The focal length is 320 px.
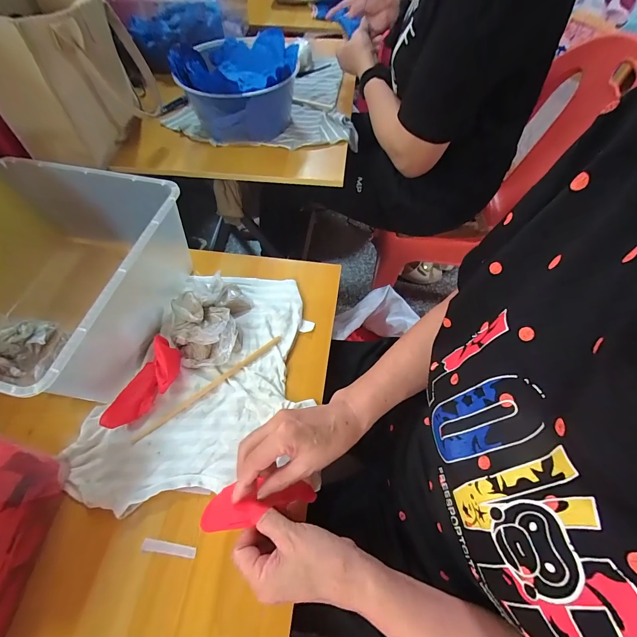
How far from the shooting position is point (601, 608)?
0.157 meters

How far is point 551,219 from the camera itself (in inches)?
8.39

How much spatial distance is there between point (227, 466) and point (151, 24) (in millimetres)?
1011

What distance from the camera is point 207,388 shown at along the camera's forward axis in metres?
0.427

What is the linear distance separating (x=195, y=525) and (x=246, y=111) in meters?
0.638

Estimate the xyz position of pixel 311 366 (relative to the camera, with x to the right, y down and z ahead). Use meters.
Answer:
(-0.010, 0.069, 0.453)

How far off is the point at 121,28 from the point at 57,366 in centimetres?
59.5

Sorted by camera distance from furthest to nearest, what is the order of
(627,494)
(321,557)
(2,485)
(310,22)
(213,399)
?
(310,22), (213,399), (2,485), (321,557), (627,494)

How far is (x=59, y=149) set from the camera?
0.544 meters

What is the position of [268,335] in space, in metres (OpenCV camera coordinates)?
(-0.075, 0.026, 0.470)

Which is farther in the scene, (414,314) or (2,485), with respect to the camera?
(414,314)

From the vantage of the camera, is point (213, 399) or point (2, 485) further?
point (213, 399)

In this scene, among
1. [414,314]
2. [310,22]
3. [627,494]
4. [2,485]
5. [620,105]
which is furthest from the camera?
[310,22]

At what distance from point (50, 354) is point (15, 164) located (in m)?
0.282

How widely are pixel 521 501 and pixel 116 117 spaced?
775mm

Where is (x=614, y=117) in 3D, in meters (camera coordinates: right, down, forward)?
(0.174, -0.117, 0.188)

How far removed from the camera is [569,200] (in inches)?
7.95

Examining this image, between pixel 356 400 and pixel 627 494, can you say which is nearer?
pixel 627 494

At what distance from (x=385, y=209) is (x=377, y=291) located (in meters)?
0.261

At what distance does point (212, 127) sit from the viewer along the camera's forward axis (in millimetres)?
609

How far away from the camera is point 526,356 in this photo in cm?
21.5

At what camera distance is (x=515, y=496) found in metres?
0.208

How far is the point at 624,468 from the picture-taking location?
156 mm
